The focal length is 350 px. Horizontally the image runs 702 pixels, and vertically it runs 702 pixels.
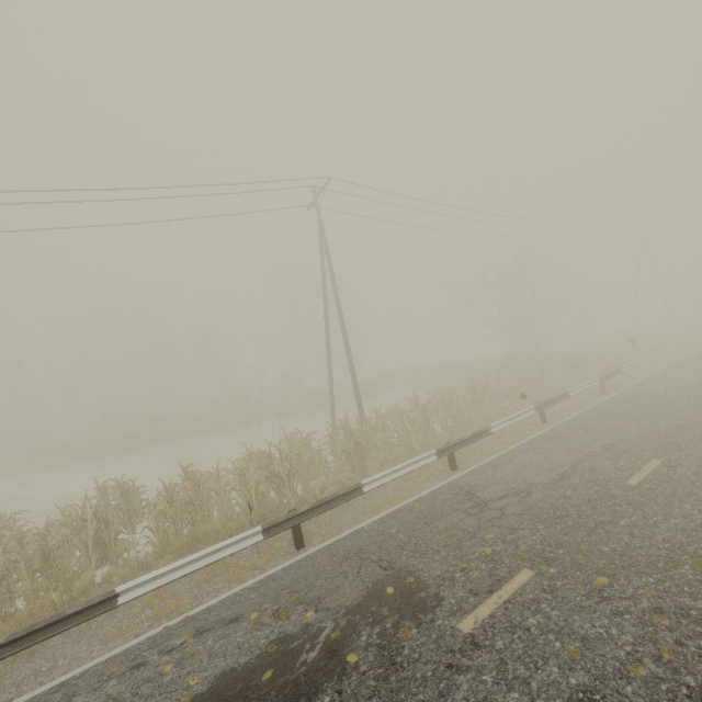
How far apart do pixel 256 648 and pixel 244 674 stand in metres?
0.39

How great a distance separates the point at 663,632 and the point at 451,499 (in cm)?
443

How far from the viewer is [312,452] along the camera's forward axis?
12148 mm

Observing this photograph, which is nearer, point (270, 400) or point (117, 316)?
point (270, 400)

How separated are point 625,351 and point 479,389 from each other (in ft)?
46.3

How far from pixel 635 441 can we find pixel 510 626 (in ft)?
24.2

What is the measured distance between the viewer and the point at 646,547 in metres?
5.25

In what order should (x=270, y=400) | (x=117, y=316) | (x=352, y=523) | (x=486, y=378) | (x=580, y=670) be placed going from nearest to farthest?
(x=580, y=670) < (x=352, y=523) < (x=486, y=378) < (x=270, y=400) < (x=117, y=316)

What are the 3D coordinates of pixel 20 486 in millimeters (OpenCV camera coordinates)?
(-22568, 9244, 23953)

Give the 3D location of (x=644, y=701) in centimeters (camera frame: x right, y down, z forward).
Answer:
(274, 328, 328)

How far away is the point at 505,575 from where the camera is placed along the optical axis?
5258 mm

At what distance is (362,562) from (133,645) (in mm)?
3840

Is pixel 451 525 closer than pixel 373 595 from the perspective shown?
No

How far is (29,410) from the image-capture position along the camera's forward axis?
113 ft

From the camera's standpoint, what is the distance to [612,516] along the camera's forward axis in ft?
20.3

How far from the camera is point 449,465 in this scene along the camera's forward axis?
34.1ft

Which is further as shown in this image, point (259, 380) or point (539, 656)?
point (259, 380)

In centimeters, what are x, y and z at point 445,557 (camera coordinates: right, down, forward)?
(162, 352, 598)

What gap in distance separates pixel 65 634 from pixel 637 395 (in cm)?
1827

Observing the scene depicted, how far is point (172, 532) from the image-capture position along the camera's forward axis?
8891 mm

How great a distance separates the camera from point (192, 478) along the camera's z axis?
9945mm

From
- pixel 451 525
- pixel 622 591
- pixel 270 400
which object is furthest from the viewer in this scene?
pixel 270 400
